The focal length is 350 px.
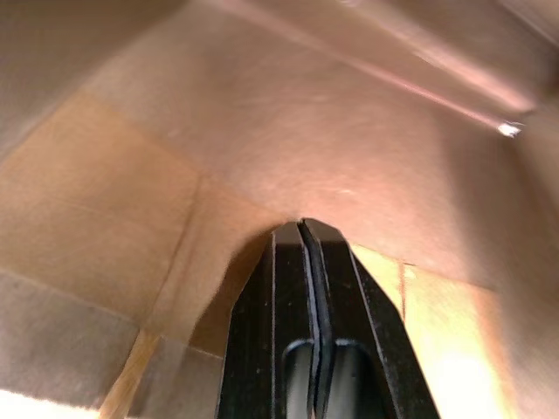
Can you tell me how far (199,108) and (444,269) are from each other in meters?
0.097

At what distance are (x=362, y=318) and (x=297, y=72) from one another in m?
0.104

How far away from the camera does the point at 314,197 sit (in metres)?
0.113

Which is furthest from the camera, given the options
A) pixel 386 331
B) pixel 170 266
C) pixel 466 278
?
pixel 466 278

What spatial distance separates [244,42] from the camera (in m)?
0.137

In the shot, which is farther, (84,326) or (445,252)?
(445,252)

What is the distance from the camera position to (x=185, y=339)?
79 mm

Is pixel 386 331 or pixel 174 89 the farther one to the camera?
pixel 174 89

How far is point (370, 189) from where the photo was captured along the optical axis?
12.1 cm

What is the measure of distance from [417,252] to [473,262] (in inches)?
1.05

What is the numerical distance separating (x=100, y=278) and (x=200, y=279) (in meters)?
0.023

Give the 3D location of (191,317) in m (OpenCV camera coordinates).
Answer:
(-0.020, 0.026, 0.083)

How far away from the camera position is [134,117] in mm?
103

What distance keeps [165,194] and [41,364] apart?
0.154 feet

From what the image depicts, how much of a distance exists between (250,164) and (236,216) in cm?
1.9

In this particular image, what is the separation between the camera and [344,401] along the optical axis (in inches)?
2.39

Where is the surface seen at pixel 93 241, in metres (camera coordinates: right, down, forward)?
(-0.043, 0.008, 0.082)

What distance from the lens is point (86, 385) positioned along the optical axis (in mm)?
69

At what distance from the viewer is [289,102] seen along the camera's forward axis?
0.126 meters

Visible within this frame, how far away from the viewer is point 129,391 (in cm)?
7.0

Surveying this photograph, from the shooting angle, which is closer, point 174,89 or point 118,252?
point 118,252

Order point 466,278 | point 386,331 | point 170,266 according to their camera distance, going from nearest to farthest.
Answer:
point 386,331
point 170,266
point 466,278

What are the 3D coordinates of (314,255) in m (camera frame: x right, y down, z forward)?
(0.009, 0.010, 0.076)
